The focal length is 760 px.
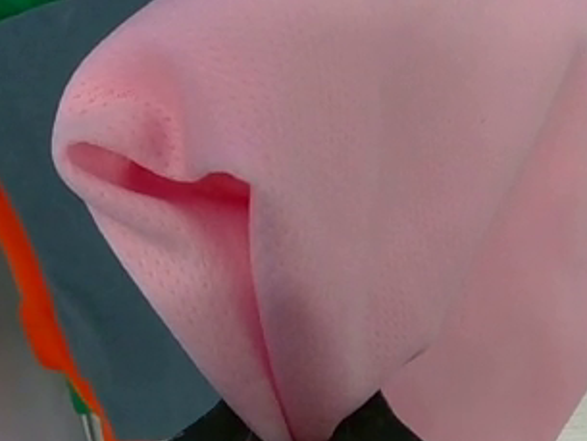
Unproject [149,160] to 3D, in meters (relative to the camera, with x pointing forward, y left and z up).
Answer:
(0.098, 0.018, 0.007)

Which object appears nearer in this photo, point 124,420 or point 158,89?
point 158,89

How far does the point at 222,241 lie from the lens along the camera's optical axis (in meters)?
0.100

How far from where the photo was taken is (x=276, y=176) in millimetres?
102

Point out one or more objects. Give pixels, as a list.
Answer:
- pink t-shirt (466,135)

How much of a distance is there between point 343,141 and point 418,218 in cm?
2.4

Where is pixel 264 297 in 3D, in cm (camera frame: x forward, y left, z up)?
(10.1, 0.4, -1.0)

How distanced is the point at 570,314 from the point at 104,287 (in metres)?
0.203

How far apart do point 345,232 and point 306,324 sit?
0.053 ft

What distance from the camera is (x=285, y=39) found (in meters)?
0.112

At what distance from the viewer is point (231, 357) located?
0.101 m

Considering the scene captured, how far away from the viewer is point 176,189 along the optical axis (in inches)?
3.94

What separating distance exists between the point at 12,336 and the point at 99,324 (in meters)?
0.097

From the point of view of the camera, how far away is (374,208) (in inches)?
4.66

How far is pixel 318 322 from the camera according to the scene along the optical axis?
0.104 metres

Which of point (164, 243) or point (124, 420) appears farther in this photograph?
point (124, 420)

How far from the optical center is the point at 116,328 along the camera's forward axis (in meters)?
0.343
